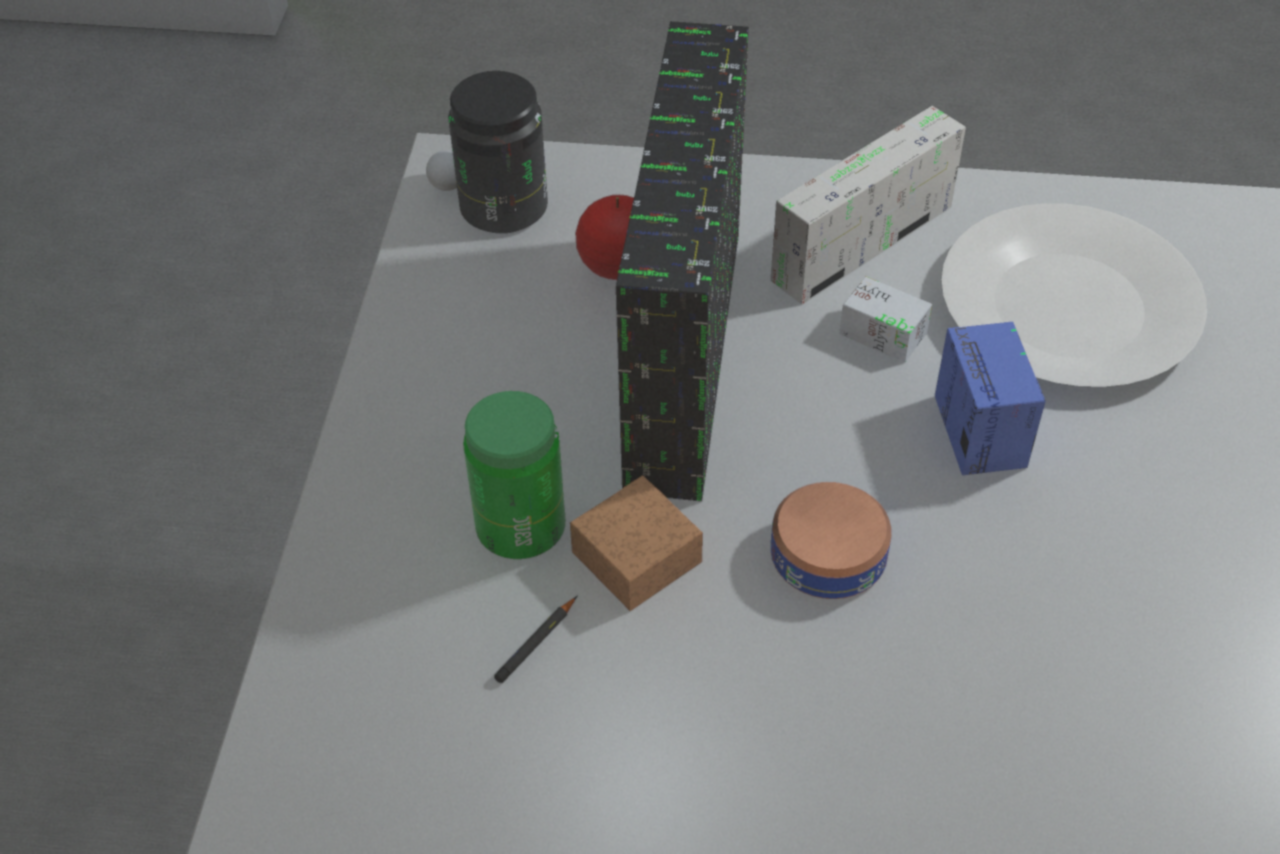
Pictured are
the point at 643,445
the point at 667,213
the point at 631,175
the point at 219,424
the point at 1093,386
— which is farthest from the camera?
the point at 219,424

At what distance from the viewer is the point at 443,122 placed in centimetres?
251.6

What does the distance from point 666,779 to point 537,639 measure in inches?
5.38

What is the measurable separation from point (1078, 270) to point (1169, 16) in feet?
5.010

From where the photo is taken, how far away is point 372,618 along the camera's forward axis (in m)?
1.134

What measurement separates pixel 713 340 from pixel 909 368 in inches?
8.55

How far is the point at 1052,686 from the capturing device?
3.582ft

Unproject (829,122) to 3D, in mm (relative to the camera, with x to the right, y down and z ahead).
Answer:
(296, -476, 2506)

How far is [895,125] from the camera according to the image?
249.9 cm

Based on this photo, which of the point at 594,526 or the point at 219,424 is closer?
the point at 594,526

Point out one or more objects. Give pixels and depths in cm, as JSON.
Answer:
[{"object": "plate", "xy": [1078, 292], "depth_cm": 133.4}, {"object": "jar", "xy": [498, 151], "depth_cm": 131.8}]

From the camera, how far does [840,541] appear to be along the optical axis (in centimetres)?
113.0

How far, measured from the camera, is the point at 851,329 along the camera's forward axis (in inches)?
51.10

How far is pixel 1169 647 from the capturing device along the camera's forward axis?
3.645 ft

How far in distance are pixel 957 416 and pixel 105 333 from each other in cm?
141.7

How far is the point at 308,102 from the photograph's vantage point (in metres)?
2.553

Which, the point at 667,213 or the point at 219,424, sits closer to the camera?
the point at 667,213

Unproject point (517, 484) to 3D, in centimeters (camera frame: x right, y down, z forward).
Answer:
(-8.4, 3.9, 109.4)
